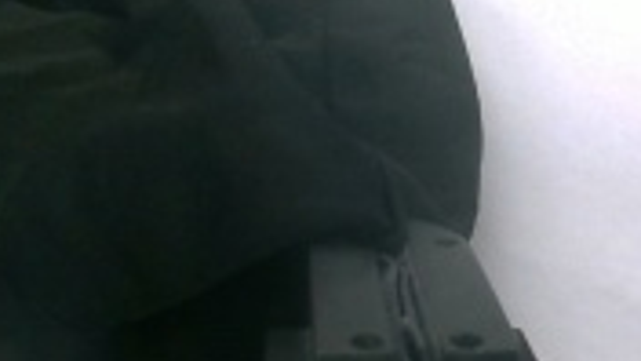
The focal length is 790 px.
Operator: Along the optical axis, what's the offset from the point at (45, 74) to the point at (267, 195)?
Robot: -1.5 inches
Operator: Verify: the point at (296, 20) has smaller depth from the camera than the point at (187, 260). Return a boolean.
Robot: False
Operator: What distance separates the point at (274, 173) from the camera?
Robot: 4.9 inches
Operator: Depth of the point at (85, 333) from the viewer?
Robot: 5.6 inches
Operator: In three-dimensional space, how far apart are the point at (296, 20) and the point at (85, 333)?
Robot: 3.0 inches
